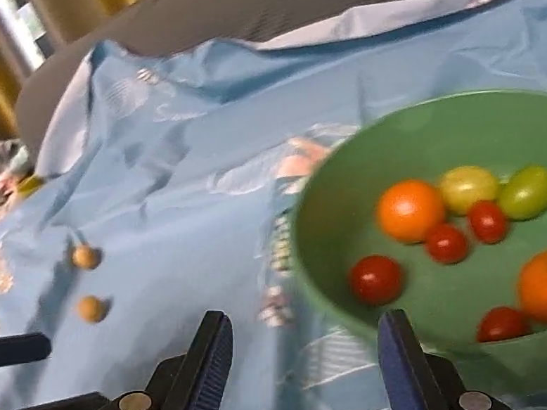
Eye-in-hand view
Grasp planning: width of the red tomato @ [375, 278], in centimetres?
Roughly 3.4 centimetres

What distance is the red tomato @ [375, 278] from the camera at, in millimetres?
Roughly 255 millimetres

